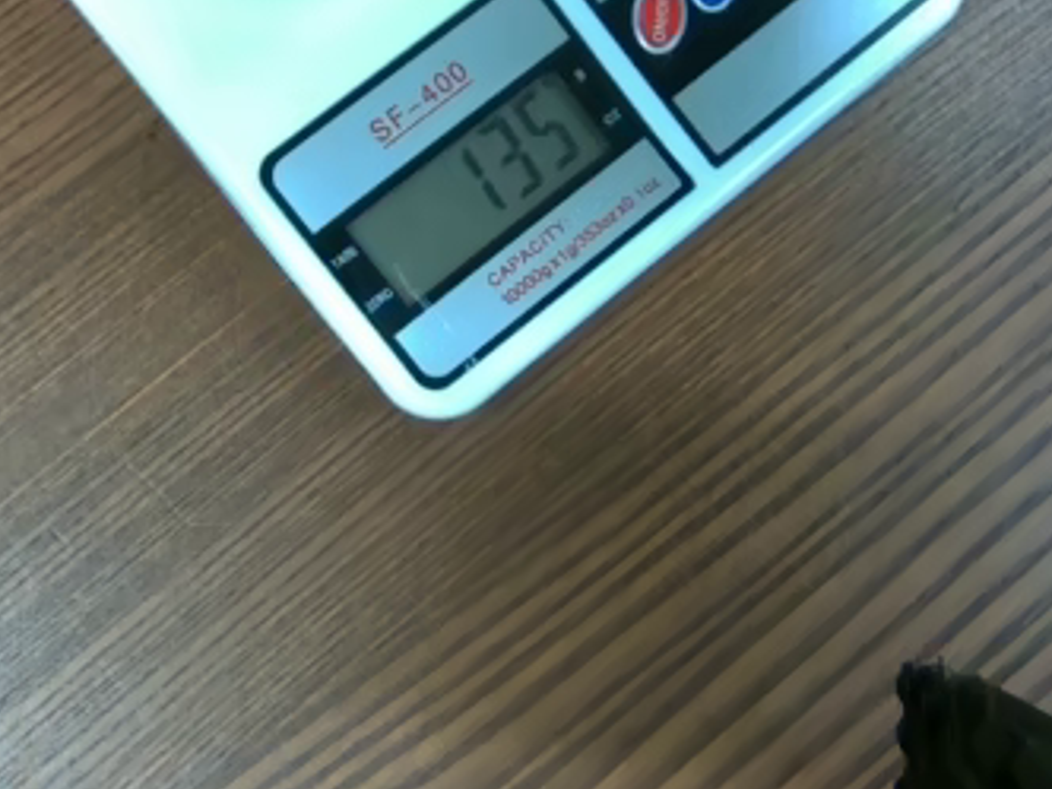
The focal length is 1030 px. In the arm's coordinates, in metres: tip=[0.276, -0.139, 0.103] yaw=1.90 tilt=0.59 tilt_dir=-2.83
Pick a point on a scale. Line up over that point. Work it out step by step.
Scale: pixel (489, 30)
Going straight down, the gripper lands at: (435, 593)
Gap right in the image ≈ 0.009 m
Gap up in the image ≈ 0.109 m
Image right, in the arm's axes = (cos(yaw), sin(yaw)) = (cos(1.90), sin(1.90)) = (-0.323, 0.946)
Image up, in the arm's axes = (-sin(yaw), cos(yaw)) = (-0.946, -0.323)
Move = gap right · image right + gap up · image up = 0.009 · (-0.323, 0.946) + 0.109 · (-0.946, -0.323) = (-0.106, -0.027) m
Target = tip + move = (0.276, -0.139) + (-0.106, -0.027) = (0.170, -0.166) m
Length of the move = √((-0.106)² + (-0.027)²) = 0.109 m
Lined up before the move (within 0.02 m)? 0.109 ≥ 0.02, so no
